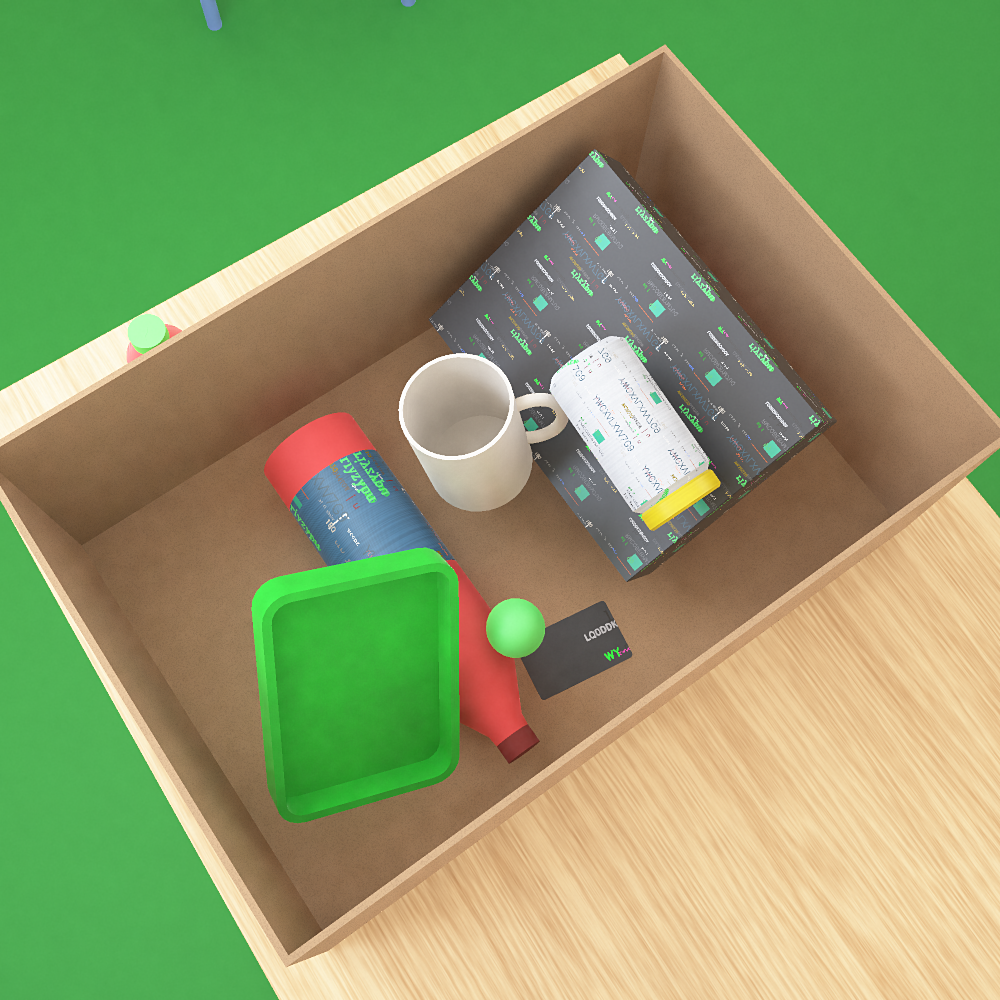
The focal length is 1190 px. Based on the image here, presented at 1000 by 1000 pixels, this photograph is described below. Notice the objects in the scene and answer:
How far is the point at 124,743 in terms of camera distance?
6.190ft

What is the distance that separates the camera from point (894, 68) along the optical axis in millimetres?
2324

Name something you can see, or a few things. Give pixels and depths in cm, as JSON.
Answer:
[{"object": "box", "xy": [672, 323], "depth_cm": 91.9}, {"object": "jar", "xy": [633, 431], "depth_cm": 84.4}]

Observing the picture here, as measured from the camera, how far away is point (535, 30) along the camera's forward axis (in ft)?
7.657

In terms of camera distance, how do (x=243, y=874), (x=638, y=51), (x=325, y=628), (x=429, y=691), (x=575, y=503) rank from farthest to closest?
(x=638, y=51)
(x=575, y=503)
(x=429, y=691)
(x=325, y=628)
(x=243, y=874)

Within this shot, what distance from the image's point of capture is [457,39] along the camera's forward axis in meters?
2.323

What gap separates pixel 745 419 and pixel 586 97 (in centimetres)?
27.6

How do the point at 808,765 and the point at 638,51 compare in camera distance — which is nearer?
the point at 808,765

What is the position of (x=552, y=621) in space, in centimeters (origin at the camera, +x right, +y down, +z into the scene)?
(4.4, 10.3, 100.8)

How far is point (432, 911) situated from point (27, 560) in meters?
1.291

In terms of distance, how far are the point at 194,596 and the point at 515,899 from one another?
1.193 ft

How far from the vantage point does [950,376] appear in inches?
33.54

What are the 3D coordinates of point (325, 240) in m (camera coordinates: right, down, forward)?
(-0.164, -0.244, 1.121)

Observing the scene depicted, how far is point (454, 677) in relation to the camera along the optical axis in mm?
879

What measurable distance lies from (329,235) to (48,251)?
1.243m

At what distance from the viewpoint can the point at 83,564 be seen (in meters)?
0.954

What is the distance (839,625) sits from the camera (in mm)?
1015
